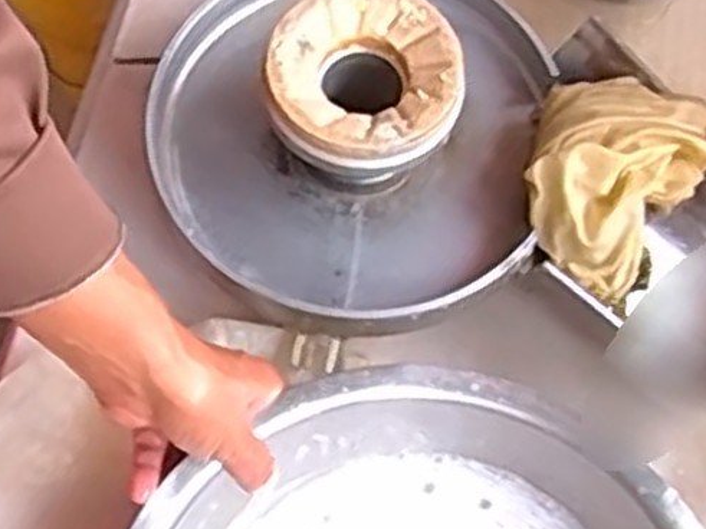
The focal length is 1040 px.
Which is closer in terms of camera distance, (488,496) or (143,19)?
(488,496)

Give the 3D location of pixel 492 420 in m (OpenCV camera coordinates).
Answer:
(0.075, 0.084, 0.560)

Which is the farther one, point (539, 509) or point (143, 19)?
point (143, 19)

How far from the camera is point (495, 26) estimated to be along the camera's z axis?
66.1 cm

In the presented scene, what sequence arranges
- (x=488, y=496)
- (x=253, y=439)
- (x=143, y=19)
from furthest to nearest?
(x=143, y=19), (x=488, y=496), (x=253, y=439)

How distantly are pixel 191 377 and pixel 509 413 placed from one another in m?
0.18

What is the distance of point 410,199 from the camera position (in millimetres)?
632

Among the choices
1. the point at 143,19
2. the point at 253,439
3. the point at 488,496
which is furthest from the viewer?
the point at 143,19

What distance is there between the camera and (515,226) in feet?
2.05

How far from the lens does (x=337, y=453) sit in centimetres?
57.4

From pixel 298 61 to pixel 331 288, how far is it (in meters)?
0.13

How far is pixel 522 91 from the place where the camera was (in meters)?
0.66

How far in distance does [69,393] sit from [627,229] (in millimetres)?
322

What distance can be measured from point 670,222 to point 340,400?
0.25 metres

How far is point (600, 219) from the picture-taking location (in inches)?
22.64

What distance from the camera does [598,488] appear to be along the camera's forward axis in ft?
1.80

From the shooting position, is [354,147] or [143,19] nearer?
[354,147]

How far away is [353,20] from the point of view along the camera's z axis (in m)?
0.58

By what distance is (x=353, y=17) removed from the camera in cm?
58.0

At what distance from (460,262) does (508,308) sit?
62 millimetres

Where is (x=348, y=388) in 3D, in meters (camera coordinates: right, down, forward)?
(-0.002, 0.065, 0.548)

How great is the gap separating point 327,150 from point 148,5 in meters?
0.25

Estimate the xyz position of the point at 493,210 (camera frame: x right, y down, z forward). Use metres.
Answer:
(0.084, -0.032, 0.629)
